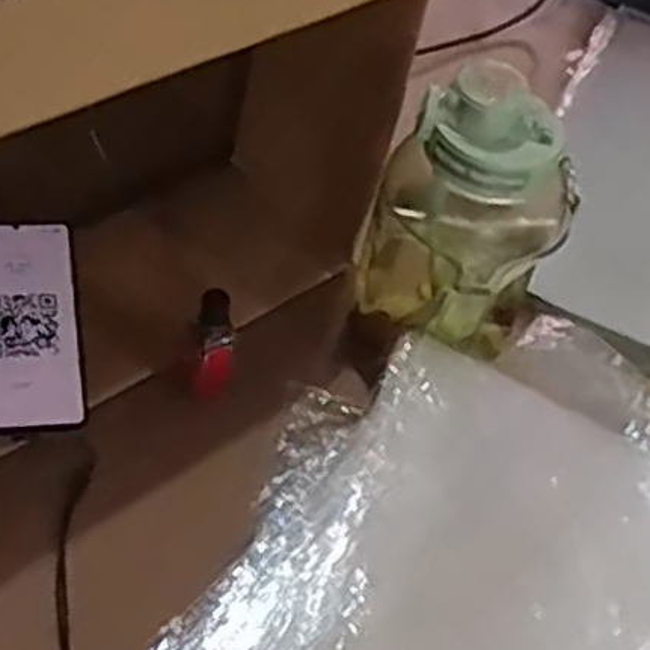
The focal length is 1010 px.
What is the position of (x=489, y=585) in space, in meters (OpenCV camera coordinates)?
(0.081, 0.130, 0.526)

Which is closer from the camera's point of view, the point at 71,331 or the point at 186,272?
the point at 71,331

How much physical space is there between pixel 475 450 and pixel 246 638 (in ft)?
0.521

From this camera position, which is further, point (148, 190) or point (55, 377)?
point (148, 190)

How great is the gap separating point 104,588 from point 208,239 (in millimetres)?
278

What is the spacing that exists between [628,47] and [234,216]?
16.46 inches

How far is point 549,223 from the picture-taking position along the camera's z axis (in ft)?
1.950

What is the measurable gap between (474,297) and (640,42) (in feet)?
1.459

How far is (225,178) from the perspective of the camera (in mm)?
739

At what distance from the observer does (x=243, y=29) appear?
0.500 m

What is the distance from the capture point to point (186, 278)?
0.756 meters

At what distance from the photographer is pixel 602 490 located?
1.885 ft

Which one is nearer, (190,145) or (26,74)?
(26,74)

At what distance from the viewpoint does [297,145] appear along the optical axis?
0.741 m

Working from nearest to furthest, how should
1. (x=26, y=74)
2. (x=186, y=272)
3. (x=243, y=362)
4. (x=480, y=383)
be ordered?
(x=26, y=74) < (x=480, y=383) < (x=243, y=362) < (x=186, y=272)

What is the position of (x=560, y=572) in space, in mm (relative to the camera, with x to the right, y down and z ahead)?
(119, 126, 541)

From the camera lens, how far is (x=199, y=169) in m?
0.724

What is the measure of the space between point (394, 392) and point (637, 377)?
200 millimetres

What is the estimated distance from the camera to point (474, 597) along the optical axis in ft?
1.706

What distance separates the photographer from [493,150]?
1.821 ft

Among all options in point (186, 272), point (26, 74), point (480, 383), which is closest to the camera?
point (26, 74)

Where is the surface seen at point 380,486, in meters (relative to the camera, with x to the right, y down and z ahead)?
(0.027, 0.082, 0.530)
